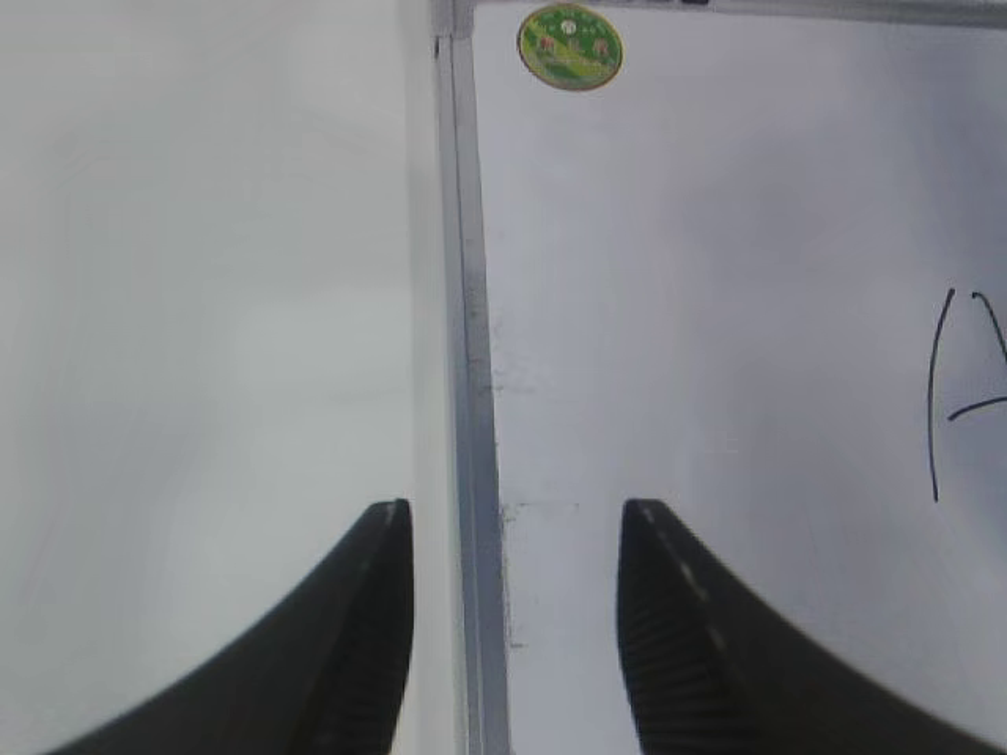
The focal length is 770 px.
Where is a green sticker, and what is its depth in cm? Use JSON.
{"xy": [568, 46], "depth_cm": 39.1}
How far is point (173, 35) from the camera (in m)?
0.374
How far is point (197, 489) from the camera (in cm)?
30.4
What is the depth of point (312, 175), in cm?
35.8
